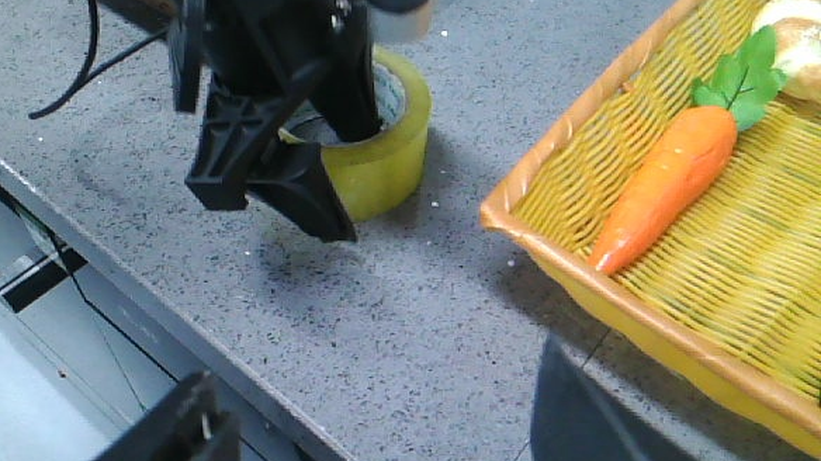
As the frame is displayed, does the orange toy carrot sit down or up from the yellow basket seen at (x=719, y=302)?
Up.
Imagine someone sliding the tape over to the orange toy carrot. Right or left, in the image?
Right.
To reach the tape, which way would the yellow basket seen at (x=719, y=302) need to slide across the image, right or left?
Left.
